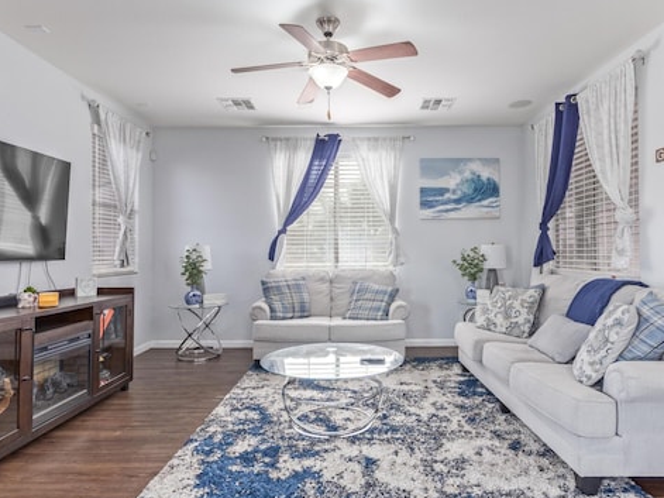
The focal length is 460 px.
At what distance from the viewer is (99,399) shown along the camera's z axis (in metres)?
3.64

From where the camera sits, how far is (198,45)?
3487 mm

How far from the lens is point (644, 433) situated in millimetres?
2178

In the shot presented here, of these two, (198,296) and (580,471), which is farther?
(198,296)

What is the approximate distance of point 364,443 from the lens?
111 inches

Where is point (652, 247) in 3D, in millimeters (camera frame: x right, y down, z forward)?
(2307, -11, 3255)

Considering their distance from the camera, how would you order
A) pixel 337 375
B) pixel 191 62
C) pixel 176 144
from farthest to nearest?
pixel 176 144 > pixel 191 62 > pixel 337 375

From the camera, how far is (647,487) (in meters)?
2.31

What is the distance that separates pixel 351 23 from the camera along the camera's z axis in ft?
10.3

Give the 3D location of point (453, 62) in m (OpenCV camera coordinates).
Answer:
(1.00, -1.53, 3.76)

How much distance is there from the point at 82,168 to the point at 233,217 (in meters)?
1.83

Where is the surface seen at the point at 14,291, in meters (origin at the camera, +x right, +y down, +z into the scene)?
(-2.31, 0.31, 3.47)

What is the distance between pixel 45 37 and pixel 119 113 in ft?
5.36

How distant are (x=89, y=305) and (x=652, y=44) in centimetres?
449

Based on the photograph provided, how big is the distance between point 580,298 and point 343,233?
9.79ft

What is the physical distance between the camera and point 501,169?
5.65 m

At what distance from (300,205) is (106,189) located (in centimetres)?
210

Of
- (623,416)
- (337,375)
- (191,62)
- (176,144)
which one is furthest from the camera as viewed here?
(176,144)

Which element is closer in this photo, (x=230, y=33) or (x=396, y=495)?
(x=396, y=495)

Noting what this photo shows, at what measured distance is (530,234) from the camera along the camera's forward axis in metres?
5.32

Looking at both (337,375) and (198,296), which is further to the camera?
(198,296)

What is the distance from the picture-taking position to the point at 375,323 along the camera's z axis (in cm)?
470

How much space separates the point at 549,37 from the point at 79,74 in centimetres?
386
